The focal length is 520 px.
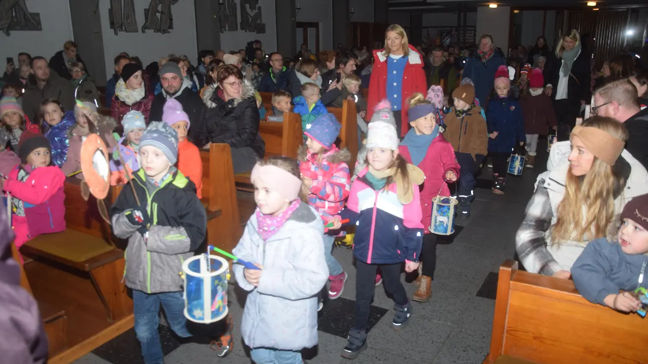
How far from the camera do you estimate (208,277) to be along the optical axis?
2146mm

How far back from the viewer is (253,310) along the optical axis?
8.31ft

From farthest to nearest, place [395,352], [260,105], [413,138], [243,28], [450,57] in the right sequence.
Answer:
[243,28]
[450,57]
[260,105]
[413,138]
[395,352]

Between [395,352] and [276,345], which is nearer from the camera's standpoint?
[276,345]

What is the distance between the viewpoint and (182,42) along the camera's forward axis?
13.7m

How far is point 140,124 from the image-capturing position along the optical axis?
11.7ft

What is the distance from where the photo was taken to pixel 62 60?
9.23 metres

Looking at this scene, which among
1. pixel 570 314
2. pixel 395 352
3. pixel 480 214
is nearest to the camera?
pixel 570 314

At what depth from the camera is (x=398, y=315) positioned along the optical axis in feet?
11.5

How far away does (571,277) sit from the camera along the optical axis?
7.77 ft

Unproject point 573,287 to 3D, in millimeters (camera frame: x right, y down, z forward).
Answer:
(1020, 431, 2100)

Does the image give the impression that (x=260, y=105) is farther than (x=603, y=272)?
Yes

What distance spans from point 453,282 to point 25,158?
3358mm

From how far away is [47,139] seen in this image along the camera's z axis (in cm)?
385

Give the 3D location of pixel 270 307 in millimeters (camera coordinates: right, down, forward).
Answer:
(-255, 595, 2451)

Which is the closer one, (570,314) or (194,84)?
(570,314)

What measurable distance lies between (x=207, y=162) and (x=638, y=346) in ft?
11.1

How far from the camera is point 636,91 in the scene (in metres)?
3.22

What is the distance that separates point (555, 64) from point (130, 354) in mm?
7698

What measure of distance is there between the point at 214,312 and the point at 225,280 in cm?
14

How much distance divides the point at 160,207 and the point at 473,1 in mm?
17003

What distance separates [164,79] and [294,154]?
5.16 ft

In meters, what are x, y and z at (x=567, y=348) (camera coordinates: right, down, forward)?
(1.01, 0.69, 2.14)
